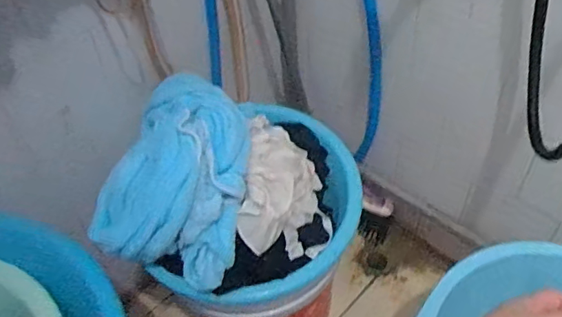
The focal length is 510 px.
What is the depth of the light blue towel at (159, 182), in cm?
66.4
